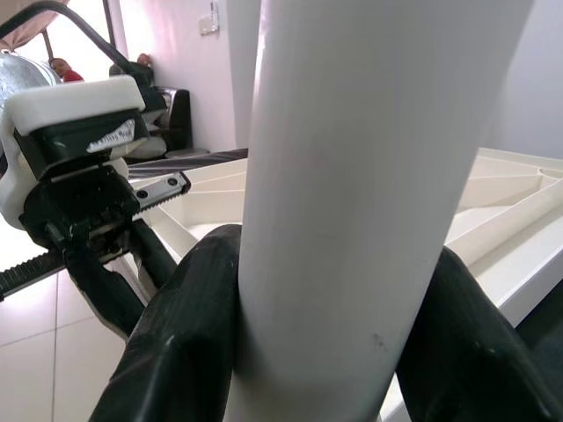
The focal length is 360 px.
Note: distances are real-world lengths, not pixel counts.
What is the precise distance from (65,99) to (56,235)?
0.226 feet

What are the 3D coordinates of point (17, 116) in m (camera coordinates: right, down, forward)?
(-0.095, -0.032, 0.126)

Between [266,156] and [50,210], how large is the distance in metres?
0.145

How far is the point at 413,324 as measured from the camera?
66 millimetres

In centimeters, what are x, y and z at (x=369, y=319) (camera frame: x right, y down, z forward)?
(1.5, 1.9, 5.9)

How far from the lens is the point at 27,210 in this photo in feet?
0.547

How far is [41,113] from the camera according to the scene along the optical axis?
0.127m

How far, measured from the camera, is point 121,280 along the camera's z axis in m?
0.178

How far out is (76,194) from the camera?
0.541ft

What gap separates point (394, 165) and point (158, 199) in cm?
17.0

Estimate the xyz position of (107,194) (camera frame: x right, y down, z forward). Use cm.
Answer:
(-8.4, -0.6, 17.2)

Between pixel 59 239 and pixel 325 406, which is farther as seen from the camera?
pixel 59 239

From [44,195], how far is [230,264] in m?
0.134

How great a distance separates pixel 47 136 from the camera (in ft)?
0.423

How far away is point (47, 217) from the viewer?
16.3cm

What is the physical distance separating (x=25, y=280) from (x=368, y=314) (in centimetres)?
18.2

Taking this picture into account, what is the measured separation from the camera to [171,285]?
0.062m

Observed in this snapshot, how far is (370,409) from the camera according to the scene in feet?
0.226

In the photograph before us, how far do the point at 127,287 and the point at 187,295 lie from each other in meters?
0.137

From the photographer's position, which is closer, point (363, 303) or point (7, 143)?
point (363, 303)

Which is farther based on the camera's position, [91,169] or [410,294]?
[91,169]
